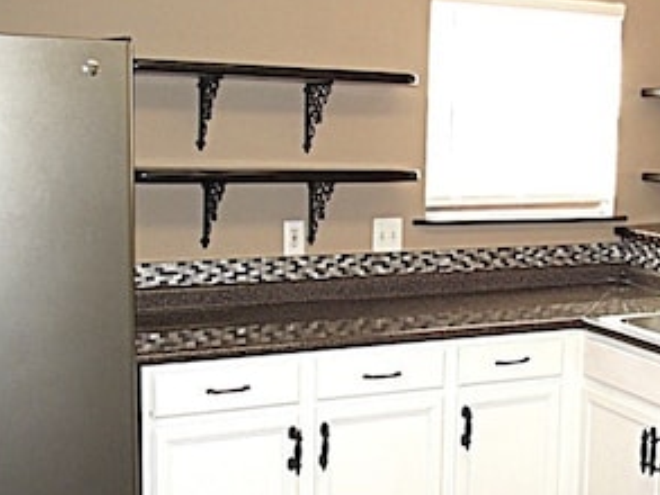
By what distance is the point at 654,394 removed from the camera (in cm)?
309

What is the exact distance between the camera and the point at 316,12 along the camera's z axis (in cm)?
357

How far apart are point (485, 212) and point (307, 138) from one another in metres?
0.78

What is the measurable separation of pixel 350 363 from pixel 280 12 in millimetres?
1216

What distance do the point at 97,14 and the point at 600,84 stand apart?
1.93 meters

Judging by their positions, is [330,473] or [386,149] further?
[386,149]

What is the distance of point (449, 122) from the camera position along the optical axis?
3.84 m

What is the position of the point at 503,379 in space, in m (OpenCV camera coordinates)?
(0.56, 0.42, 3.34)

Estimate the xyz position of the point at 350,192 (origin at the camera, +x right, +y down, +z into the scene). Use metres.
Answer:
(0.07, -0.19, 3.70)

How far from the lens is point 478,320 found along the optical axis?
132 inches

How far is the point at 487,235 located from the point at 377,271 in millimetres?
474

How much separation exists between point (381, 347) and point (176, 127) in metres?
0.98

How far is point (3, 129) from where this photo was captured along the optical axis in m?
2.57

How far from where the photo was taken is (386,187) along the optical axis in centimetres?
375

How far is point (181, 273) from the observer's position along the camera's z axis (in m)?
3.48

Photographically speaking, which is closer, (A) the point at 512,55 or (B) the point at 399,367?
(B) the point at 399,367

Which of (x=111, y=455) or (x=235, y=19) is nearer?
(x=111, y=455)

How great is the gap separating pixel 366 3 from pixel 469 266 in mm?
1038

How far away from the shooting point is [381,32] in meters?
3.68

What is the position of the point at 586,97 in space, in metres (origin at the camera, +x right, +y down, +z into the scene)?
(1.01, -0.59, 4.05)

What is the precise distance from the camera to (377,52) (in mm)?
3680
